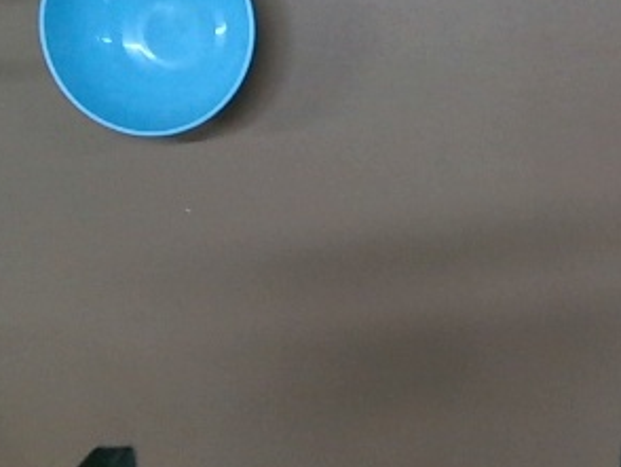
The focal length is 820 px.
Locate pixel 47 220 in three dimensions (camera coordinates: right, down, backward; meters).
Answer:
(-0.182, -0.011, -0.610)

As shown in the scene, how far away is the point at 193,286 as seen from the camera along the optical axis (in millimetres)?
602

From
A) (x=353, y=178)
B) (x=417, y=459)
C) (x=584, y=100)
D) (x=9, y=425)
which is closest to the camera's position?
(x=584, y=100)

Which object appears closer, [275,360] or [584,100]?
[584,100]

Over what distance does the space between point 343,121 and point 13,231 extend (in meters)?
0.248

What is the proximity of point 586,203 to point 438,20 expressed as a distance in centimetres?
16.1

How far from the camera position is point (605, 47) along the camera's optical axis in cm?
51.6

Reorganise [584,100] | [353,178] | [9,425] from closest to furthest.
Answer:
[584,100] < [353,178] < [9,425]

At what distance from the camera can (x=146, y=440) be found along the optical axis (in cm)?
63.3

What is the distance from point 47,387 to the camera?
63.8 cm

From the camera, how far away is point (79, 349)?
0.627 m

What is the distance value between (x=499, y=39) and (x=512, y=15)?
18 mm

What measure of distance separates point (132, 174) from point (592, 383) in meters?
0.355

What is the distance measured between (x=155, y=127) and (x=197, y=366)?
0.593 ft

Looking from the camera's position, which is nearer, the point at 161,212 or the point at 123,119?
the point at 123,119

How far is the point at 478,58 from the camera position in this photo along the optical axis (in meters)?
0.533

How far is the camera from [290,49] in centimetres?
55.4

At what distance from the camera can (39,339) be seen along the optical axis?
2.069 ft

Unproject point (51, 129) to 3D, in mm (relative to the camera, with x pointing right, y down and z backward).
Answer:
(-177, -73, -595)

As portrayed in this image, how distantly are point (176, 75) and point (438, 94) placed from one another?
0.176m

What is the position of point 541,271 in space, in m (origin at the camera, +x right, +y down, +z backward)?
(0.160, 0.027, -0.557)

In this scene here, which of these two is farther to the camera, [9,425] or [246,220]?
[9,425]

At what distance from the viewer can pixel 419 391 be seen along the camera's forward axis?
0.590 metres
